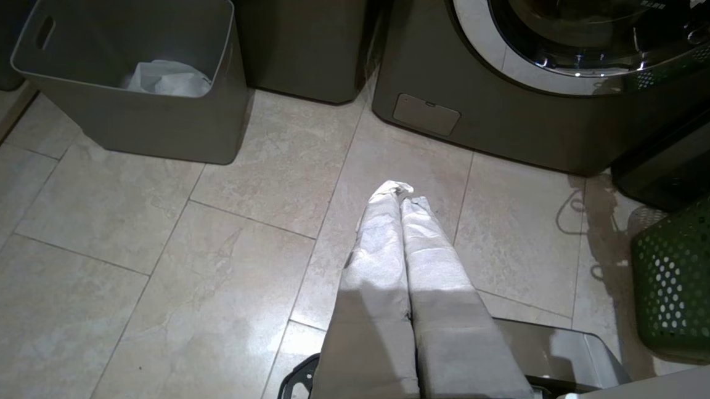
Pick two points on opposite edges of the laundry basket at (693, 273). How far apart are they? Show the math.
True size ≈ 33.8 cm
Edges: (693, 204), (693, 358)
Size in the image = 358 - 204 = 154 px
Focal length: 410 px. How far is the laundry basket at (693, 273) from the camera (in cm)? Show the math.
Depth = focal length * true size / size in the image = 410 * 33.8 / 154 = 90.0 cm
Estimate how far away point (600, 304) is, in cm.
103.6
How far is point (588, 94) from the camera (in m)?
0.84
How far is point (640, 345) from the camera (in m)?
1.01
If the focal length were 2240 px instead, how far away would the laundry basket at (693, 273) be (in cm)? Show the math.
Depth = focal length * true size / size in the image = 2240 * 33.8 / 154 = 491.6 cm
